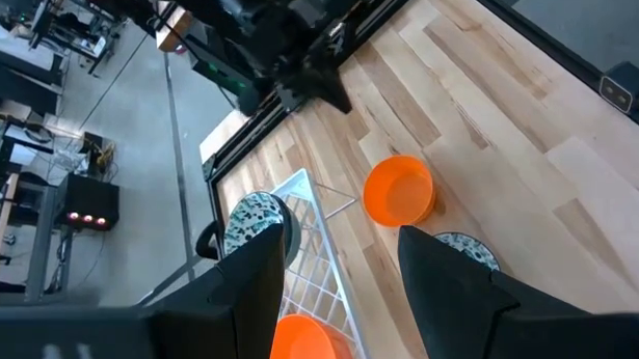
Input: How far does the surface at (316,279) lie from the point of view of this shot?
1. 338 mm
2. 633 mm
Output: 2
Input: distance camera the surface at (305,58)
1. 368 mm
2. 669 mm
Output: 1
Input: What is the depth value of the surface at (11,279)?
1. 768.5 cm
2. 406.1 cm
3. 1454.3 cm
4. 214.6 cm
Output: 4
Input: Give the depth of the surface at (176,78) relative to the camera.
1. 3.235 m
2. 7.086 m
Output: 1
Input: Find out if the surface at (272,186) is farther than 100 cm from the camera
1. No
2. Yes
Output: 1
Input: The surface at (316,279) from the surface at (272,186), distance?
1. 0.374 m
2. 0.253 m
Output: 2
